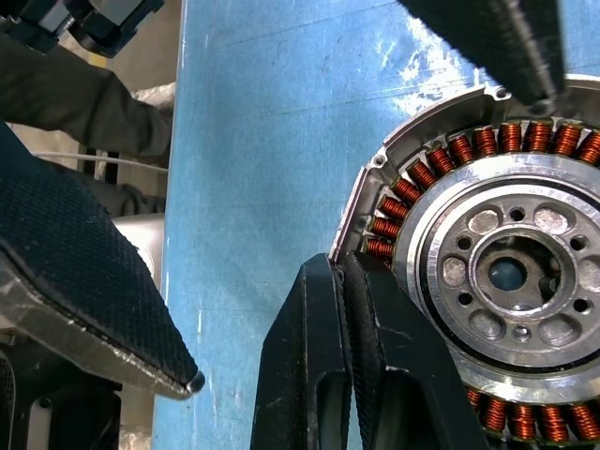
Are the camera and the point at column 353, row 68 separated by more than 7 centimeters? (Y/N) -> Y.
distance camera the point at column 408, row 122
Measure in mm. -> Its depth is about 99 millimeters.
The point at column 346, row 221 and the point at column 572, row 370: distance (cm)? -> The distance is about 6.3 centimeters.
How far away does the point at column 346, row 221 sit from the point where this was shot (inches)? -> Somewhere near 4.1 inches.
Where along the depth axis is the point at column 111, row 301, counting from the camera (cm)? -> Roughly 6.4 centimeters.
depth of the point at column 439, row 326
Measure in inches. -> Depth: 3.7 inches.
